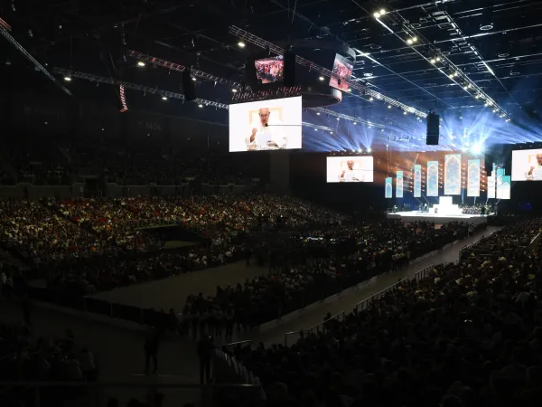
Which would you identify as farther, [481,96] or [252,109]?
[481,96]

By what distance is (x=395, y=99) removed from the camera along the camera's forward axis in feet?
101

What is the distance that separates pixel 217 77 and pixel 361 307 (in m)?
16.2

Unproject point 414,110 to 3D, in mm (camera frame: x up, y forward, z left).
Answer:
(7116, 32542, -11008)

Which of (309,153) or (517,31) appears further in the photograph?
(309,153)

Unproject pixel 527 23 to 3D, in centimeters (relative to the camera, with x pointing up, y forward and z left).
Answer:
(708, 1654, -1007)

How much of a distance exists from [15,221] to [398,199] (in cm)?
3315

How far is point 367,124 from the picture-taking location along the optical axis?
39.3 m

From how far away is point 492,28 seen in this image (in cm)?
1716

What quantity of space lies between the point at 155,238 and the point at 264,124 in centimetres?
967

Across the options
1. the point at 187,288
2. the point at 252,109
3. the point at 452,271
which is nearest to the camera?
the point at 452,271

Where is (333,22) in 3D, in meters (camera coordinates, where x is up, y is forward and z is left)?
(7.40, 17.37, -2.57)

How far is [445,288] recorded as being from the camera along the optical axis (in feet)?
32.8

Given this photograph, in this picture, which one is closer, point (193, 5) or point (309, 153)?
point (193, 5)

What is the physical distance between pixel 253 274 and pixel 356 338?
11.3 meters

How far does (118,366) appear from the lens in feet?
27.4

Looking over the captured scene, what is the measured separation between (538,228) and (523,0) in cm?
1117

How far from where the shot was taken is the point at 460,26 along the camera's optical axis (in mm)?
17330

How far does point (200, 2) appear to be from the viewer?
15.3 m

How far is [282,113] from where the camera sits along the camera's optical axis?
1782 cm

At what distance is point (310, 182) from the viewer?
42.5m

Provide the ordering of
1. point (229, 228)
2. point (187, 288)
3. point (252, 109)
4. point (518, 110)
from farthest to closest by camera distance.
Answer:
point (518, 110) → point (229, 228) → point (252, 109) → point (187, 288)

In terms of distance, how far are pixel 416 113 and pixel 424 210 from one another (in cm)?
1067
